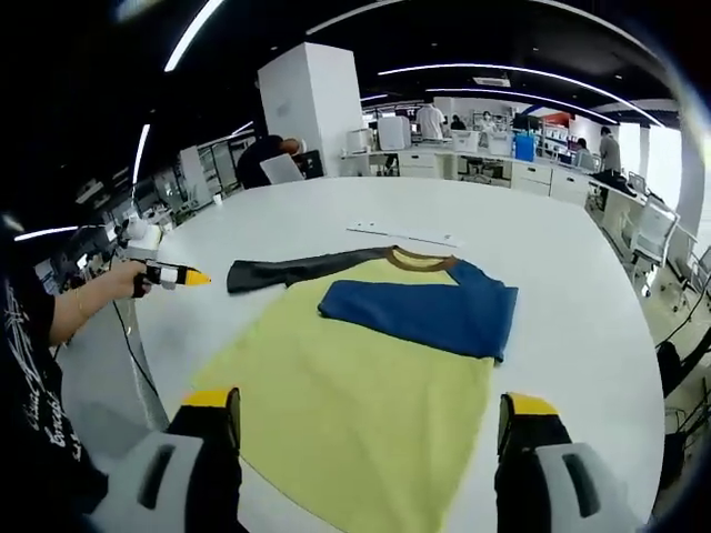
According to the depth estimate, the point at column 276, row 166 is 165.2 cm from the camera.
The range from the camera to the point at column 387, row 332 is 30.2 cm.
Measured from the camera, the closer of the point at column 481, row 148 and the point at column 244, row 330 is the point at column 244, row 330.
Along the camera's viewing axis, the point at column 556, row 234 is 45.9 cm out.
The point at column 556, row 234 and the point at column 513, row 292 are 34.2 cm apart.
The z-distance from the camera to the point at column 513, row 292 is 31.2 cm.
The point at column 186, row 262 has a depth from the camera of 63.8 cm.
